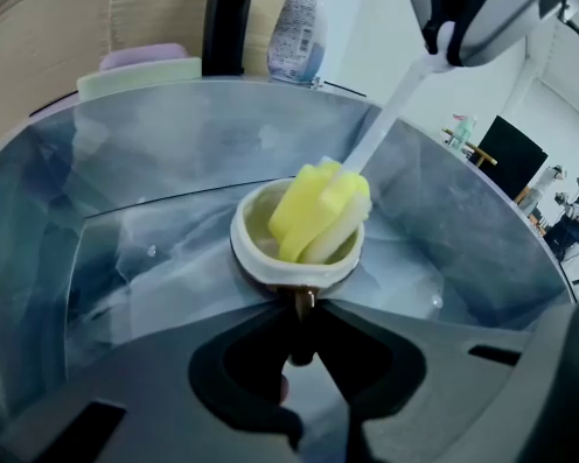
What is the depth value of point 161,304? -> 5.1 in, roughly.
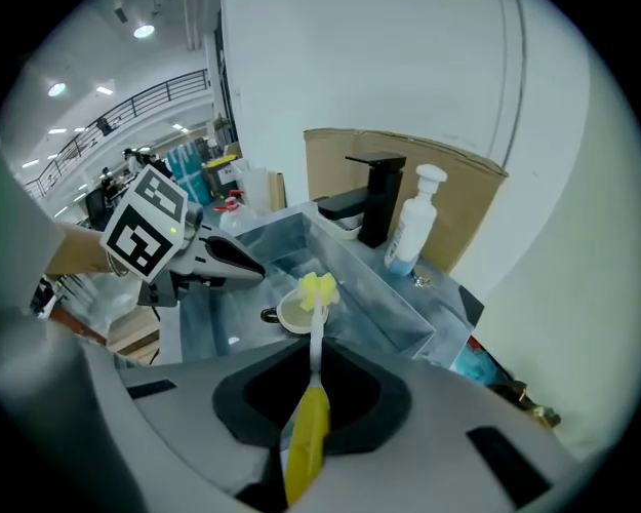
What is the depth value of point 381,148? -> 11.4 in, roughly.
